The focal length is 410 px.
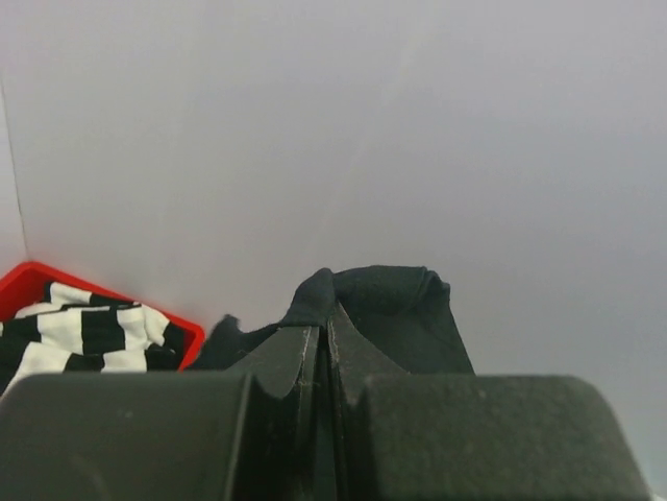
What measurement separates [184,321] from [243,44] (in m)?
0.412

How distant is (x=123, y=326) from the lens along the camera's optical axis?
57.9cm

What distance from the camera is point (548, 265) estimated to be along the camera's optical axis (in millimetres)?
449

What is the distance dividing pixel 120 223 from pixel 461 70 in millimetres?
442

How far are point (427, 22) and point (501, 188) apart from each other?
0.172 meters

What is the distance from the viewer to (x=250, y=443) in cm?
3.5

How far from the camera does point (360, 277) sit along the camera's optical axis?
151 millimetres

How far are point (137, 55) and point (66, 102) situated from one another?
109 mm

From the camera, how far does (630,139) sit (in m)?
0.360

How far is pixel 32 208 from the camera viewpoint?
1.780 ft

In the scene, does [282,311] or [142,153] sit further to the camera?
[282,311]

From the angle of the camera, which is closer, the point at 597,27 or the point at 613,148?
the point at 597,27

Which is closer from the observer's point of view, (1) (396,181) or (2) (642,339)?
(1) (396,181)

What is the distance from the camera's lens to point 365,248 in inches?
18.99

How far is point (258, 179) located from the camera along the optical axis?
0.452 meters

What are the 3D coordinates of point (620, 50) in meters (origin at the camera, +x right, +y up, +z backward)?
(0.237, 0.163, -0.324)

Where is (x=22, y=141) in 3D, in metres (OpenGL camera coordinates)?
(-0.358, 0.133, -0.476)

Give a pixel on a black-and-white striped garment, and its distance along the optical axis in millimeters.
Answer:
(73, 334), 560 millimeters

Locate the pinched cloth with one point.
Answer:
[380,313]
